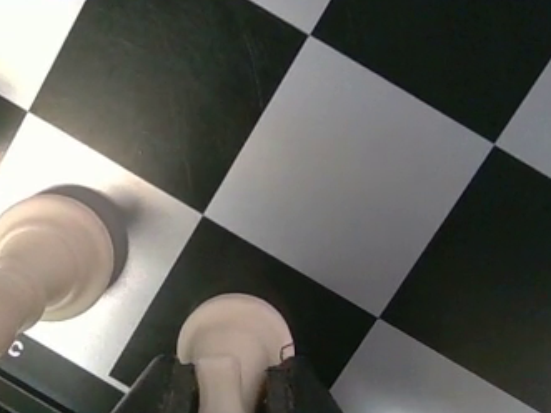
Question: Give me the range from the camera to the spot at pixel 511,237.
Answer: roughly 100 mm

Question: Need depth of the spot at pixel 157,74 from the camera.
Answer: roughly 96 mm

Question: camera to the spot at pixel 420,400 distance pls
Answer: roughly 107 mm

